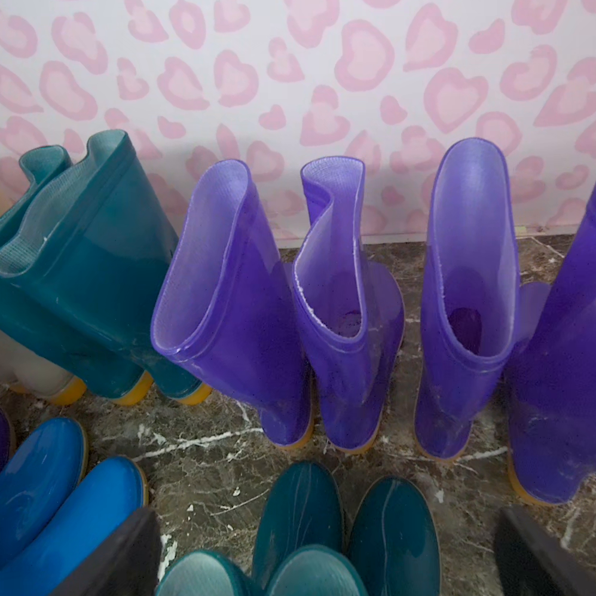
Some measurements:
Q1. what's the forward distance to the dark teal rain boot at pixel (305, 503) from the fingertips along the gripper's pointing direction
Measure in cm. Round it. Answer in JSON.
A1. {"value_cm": 20}

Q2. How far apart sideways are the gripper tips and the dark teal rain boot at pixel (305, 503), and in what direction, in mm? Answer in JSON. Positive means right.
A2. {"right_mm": -19}

